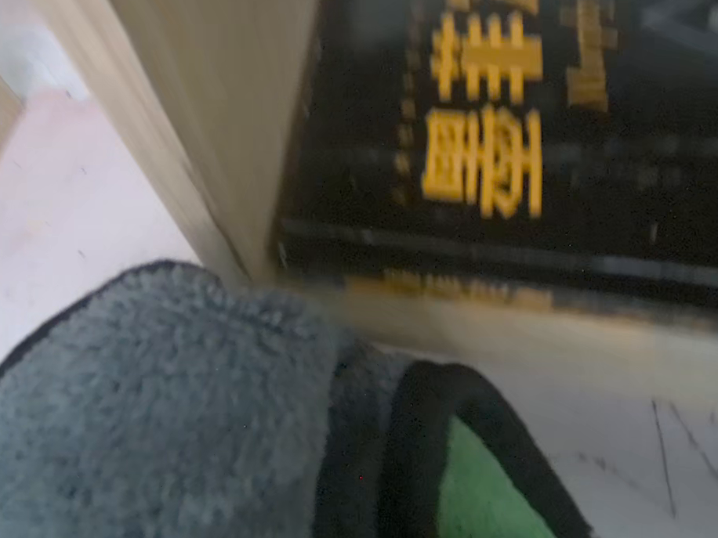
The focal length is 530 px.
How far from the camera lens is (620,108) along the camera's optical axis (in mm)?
131

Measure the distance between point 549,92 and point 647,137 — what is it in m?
0.021

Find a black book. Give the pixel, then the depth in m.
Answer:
[642,90], 0.133 m

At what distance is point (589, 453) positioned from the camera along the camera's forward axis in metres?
0.263

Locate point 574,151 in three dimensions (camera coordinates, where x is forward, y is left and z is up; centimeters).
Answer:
(12.8, -4.6, 2.5)

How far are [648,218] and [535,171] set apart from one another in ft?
0.074

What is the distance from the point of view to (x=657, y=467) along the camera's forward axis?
0.859 feet

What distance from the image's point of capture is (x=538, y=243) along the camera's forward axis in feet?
0.401

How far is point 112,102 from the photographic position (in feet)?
0.238

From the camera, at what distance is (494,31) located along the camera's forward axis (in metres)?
0.139

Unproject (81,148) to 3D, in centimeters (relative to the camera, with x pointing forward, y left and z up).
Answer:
(33.4, 19.5, 7.8)

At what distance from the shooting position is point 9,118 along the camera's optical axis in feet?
1.110

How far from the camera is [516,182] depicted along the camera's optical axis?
126 millimetres

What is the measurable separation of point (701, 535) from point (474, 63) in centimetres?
20.8
